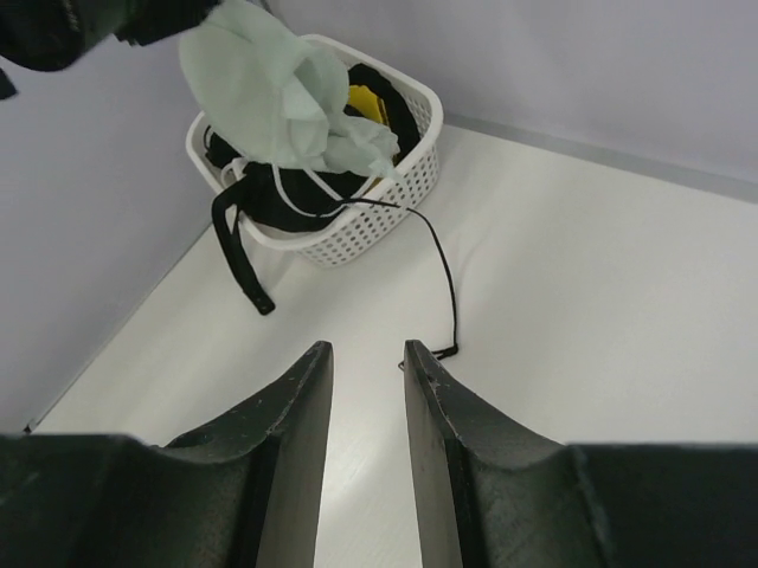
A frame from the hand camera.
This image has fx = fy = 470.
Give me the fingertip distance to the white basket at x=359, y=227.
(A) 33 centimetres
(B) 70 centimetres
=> (A)
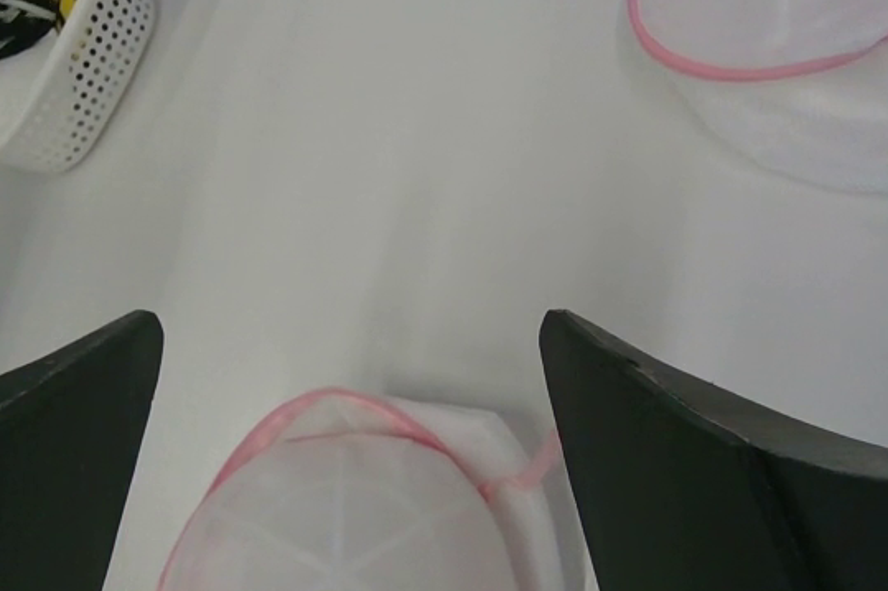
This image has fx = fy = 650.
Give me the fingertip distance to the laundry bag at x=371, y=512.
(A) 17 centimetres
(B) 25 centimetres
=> (A)
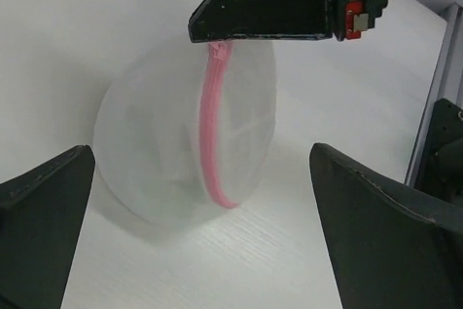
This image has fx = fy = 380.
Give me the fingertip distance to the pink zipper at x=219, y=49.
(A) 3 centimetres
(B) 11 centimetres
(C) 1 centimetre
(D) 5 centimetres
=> (B)
